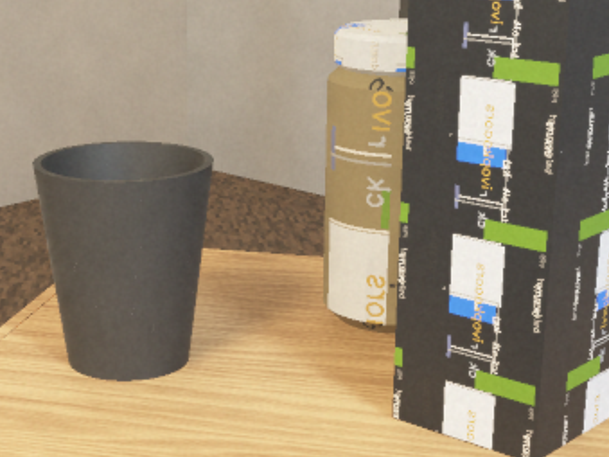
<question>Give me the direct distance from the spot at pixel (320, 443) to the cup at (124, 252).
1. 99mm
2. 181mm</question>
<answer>1</answer>
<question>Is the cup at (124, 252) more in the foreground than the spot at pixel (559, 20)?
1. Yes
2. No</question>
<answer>2</answer>
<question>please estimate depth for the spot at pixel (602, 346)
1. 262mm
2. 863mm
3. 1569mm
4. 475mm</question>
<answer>4</answer>
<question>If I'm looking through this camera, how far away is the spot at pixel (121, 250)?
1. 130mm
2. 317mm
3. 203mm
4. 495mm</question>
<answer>4</answer>
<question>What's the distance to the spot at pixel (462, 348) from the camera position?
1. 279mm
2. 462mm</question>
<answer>2</answer>
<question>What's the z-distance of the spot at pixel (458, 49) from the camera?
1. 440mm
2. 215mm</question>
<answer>1</answer>
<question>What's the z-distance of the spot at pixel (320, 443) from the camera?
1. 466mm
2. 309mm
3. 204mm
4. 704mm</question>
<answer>1</answer>
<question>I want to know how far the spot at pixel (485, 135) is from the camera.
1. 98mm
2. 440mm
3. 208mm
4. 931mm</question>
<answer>2</answer>
